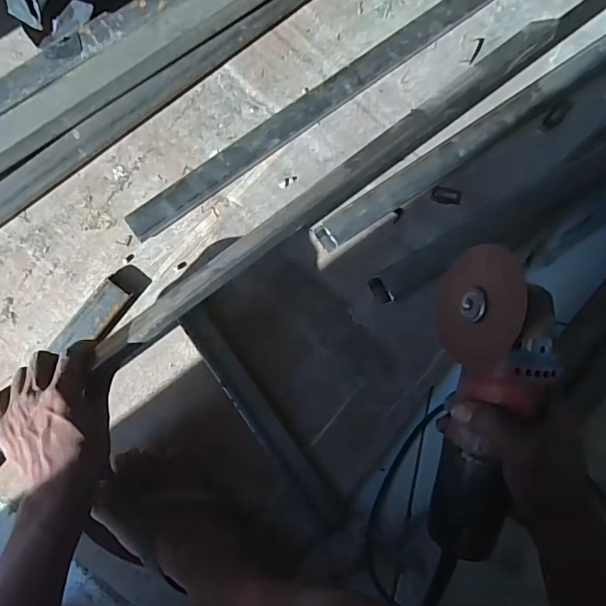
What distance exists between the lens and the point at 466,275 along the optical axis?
0.432 meters

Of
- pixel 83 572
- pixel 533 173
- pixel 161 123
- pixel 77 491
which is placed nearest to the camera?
pixel 77 491

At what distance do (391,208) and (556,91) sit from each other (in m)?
0.236

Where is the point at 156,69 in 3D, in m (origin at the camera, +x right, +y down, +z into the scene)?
(-0.164, -0.256, 0.520)

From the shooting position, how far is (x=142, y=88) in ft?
1.724

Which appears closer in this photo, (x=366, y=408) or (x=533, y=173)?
(x=366, y=408)

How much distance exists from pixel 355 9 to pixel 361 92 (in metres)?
0.106

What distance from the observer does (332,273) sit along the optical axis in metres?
0.582

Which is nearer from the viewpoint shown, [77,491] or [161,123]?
[77,491]

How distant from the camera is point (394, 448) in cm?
58.4

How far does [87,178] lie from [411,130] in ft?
1.152

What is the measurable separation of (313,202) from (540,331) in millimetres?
216

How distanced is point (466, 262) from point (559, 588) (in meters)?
0.264

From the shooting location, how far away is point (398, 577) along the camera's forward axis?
0.573 meters

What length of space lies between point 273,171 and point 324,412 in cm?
29.0

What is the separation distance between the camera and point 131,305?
52.3 cm

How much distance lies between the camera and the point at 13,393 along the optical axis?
1.261 feet

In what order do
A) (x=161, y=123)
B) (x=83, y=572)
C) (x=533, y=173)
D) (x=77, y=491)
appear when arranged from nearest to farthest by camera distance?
(x=77, y=491)
(x=83, y=572)
(x=161, y=123)
(x=533, y=173)

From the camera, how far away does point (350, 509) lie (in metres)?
0.553

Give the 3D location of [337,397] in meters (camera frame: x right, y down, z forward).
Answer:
(0.034, 0.110, 0.560)

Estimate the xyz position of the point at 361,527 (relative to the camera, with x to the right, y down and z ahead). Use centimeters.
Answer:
(6.1, 25.9, 55.9)

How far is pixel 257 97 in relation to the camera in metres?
0.591
